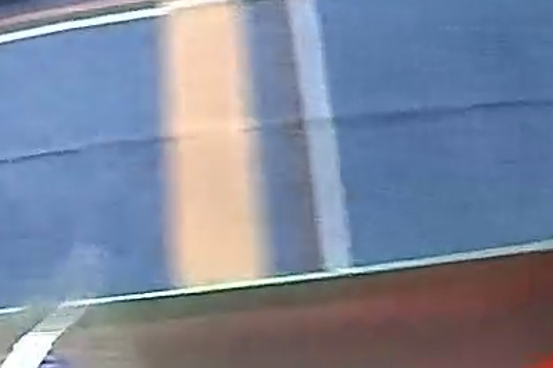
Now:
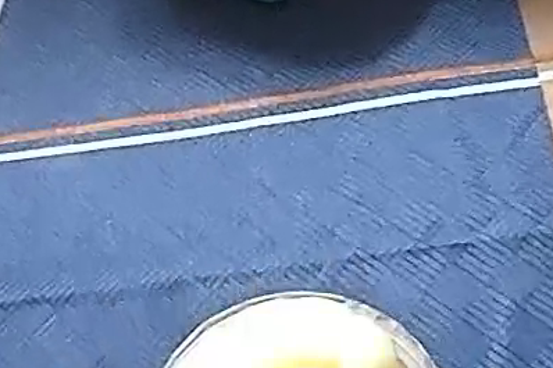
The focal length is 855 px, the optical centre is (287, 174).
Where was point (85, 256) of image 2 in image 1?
out of view
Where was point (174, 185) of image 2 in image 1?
out of view
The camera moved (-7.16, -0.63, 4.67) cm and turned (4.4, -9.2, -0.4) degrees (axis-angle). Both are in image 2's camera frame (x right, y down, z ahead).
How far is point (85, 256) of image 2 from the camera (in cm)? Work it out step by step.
Match in image 1: out of view, so can't triangulate
Depth ≈ 25.2 cm
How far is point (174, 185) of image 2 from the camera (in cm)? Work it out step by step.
Match in image 1: out of view, so can't triangulate
Depth ≈ 26.0 cm
